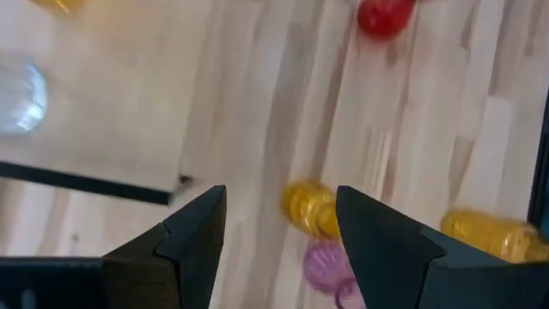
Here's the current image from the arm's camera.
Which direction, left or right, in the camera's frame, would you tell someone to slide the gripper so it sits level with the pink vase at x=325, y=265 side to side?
right

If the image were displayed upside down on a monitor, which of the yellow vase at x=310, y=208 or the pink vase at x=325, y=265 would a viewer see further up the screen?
the pink vase

